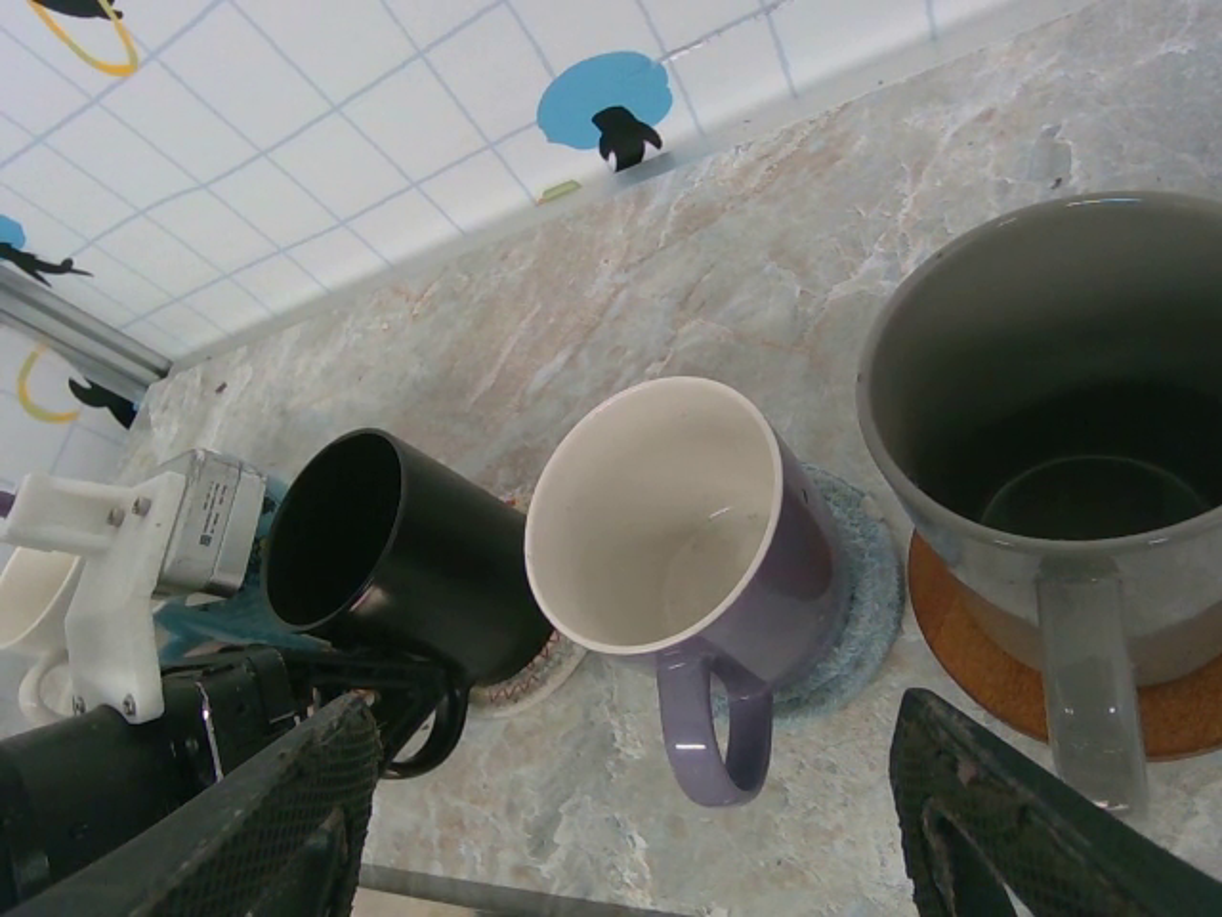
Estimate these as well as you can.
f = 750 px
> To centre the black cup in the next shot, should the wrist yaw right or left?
Left
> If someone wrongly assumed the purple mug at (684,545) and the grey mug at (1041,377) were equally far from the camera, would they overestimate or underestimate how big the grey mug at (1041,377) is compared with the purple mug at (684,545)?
Overestimate
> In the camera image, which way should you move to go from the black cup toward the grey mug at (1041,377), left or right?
Right
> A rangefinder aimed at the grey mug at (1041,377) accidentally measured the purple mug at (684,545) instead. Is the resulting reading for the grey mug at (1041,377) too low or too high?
Too high
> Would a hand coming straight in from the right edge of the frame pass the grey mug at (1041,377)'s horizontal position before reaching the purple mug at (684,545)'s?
Yes
